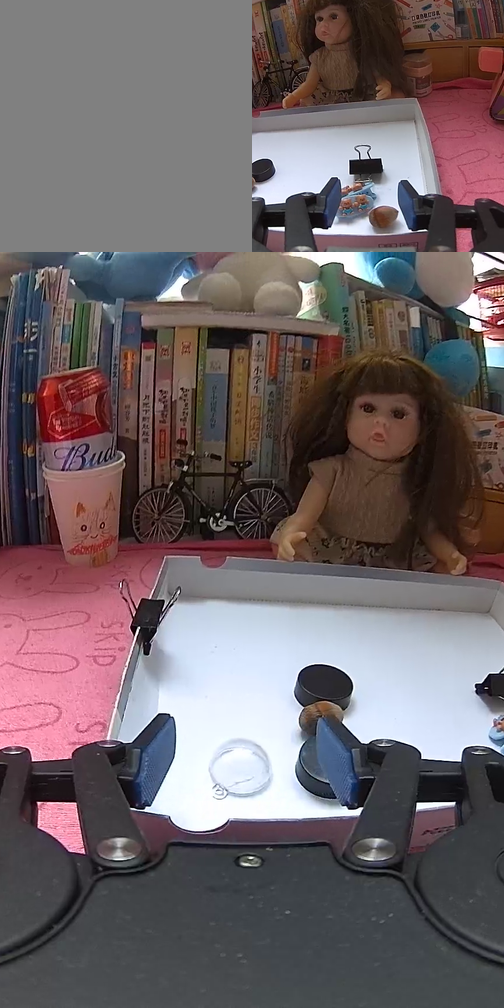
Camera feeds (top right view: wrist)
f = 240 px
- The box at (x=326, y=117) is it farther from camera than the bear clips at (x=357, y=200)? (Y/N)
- Y
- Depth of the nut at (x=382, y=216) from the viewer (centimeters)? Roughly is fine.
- Around 18 centimeters
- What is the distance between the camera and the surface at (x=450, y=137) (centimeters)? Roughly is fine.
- Around 30 centimeters
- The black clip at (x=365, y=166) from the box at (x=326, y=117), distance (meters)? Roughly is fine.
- Around 0.14 meters
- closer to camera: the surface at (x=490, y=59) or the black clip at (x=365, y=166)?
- The black clip at (x=365, y=166)
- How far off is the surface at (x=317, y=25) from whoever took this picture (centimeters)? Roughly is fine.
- Around 36 centimeters
